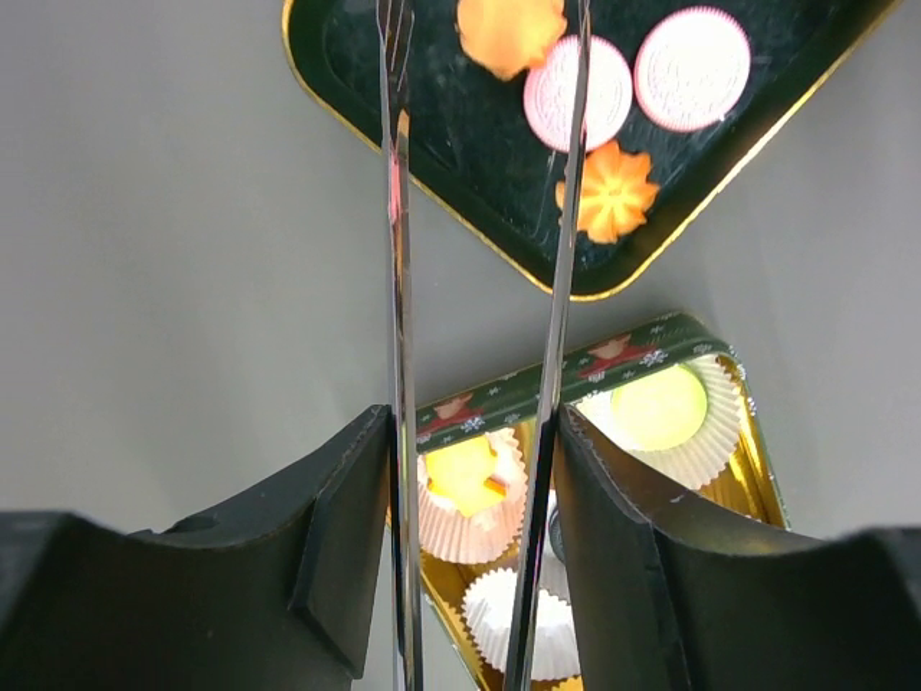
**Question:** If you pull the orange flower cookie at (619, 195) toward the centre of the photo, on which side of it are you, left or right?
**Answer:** left

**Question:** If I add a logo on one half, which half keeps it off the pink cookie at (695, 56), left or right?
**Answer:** left

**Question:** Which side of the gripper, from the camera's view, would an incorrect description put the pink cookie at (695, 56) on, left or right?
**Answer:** left

